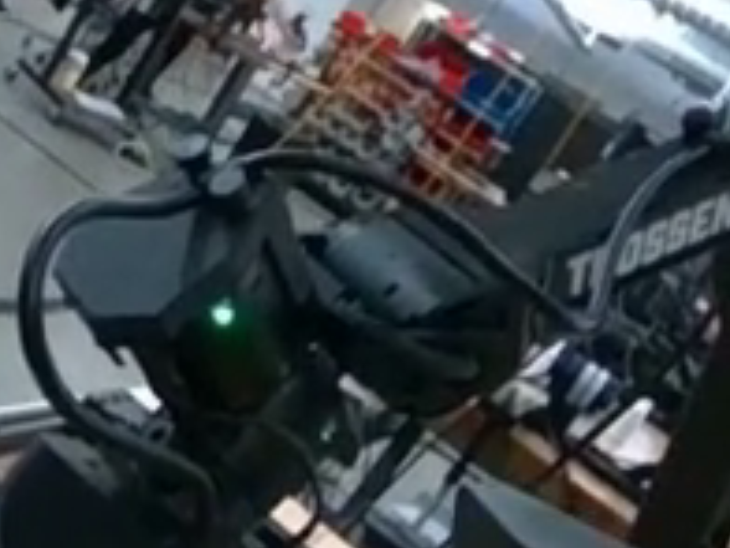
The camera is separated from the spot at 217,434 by 40 cm.
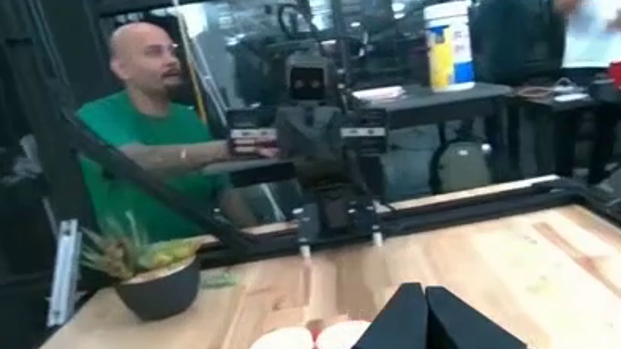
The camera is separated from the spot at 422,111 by 126 cm.
